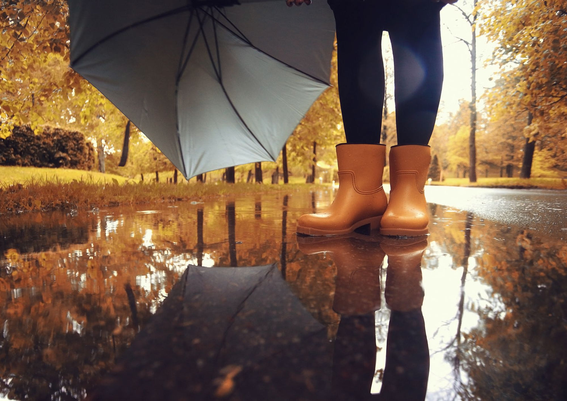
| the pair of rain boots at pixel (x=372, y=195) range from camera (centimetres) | 103.9 |
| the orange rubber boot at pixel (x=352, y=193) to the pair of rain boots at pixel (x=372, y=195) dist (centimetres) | 6.3 |
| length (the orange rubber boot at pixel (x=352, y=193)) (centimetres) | 27.1 |
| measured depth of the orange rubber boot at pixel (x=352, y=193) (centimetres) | 101.0 |
